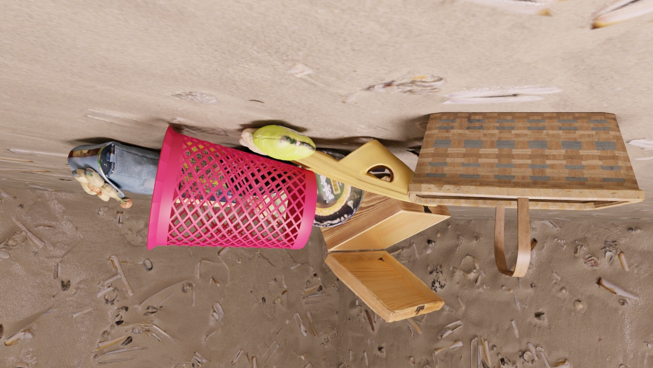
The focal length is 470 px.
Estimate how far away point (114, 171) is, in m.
0.835
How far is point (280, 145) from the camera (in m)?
0.650
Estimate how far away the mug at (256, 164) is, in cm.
83.6
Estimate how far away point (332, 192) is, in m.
0.812
